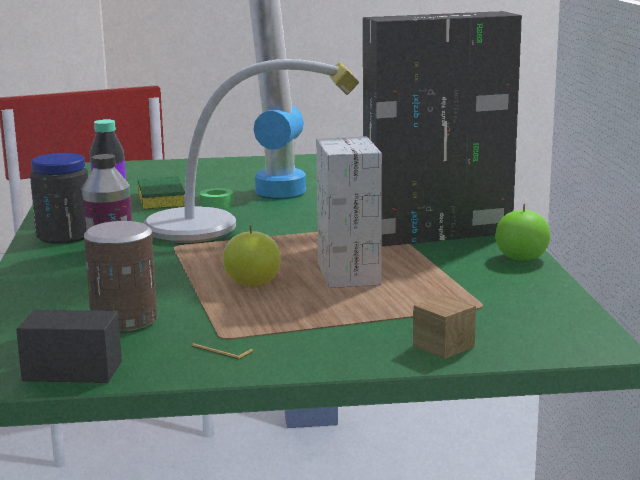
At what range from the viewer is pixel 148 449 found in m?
2.702

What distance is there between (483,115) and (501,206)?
134 millimetres

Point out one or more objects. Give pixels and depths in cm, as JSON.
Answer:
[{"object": "jar", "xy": [58, 197], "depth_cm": 147.1}]

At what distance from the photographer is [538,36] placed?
3.752 metres

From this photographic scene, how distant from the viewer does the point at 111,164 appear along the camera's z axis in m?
1.408

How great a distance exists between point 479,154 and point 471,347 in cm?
40.6

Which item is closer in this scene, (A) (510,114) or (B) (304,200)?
(A) (510,114)

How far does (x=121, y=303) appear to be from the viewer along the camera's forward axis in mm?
1166

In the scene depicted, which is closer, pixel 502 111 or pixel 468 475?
pixel 502 111

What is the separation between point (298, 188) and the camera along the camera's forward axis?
5.610 feet

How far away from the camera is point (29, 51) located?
13.182ft

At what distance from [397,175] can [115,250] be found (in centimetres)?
44.3

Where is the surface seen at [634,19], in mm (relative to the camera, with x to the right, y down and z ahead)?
(483, -339, 1643)

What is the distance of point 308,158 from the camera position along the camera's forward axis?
1976mm

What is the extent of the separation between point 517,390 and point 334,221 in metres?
0.322

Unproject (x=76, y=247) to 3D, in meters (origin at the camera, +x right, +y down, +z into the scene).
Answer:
(-0.337, 0.010, 1.480)

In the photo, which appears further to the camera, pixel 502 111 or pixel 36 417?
pixel 502 111

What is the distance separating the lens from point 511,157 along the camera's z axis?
147.2cm
